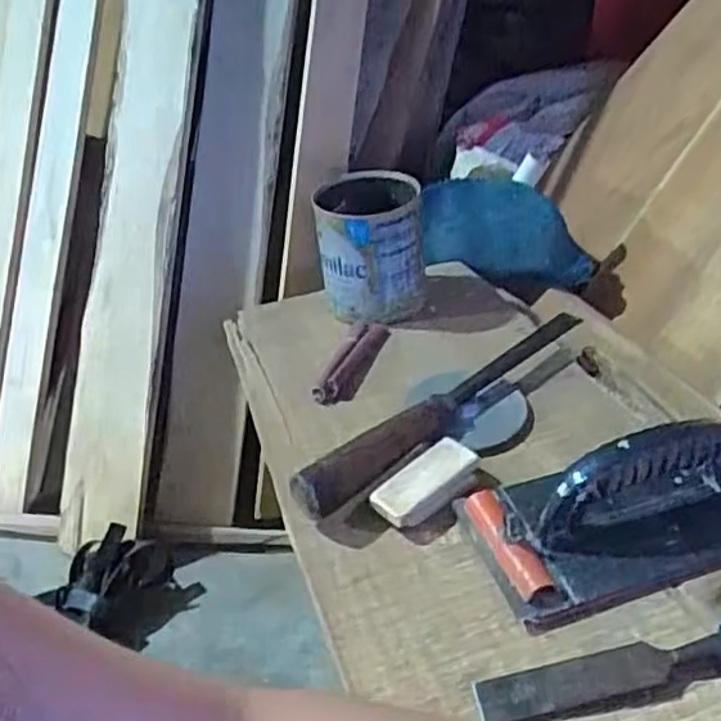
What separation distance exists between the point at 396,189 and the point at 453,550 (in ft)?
1.195

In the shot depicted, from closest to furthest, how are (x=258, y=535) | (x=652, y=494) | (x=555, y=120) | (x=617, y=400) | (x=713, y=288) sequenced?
1. (x=652, y=494)
2. (x=617, y=400)
3. (x=713, y=288)
4. (x=258, y=535)
5. (x=555, y=120)

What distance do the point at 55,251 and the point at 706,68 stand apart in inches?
32.18

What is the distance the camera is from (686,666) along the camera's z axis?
0.396 m

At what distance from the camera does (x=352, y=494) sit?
518mm

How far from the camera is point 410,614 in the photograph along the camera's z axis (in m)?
0.448

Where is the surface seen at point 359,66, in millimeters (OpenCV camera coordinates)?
(-2, -354, 892)

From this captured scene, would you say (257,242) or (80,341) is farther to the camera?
(257,242)

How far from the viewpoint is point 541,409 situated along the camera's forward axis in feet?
1.969

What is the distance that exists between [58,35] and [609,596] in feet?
2.922

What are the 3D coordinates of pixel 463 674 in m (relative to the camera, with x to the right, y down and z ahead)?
(0.057, 0.173, 0.415)

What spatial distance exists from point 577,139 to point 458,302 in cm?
39.5

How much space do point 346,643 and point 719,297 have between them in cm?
48.4

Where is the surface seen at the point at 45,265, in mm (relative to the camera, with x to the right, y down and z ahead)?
(-408, -123, 968)

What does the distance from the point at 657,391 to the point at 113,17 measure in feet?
2.311

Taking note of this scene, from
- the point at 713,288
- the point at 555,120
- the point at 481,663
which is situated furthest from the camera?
the point at 555,120

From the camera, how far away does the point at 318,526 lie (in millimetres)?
505

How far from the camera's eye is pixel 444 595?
45.6 centimetres

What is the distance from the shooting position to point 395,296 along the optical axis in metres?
0.701

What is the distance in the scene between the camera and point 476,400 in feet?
1.910

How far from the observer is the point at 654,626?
0.427 metres

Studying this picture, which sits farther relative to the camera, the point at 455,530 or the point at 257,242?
the point at 257,242

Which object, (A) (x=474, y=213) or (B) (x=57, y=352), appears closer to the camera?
(A) (x=474, y=213)
